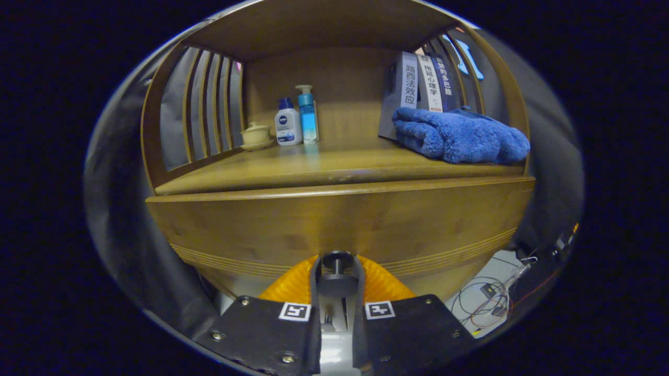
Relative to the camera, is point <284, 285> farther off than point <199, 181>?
No.
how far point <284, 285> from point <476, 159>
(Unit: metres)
About 0.213 metres, straight-line.
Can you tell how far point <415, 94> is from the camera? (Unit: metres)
Roughly 0.266 metres from the viewpoint.
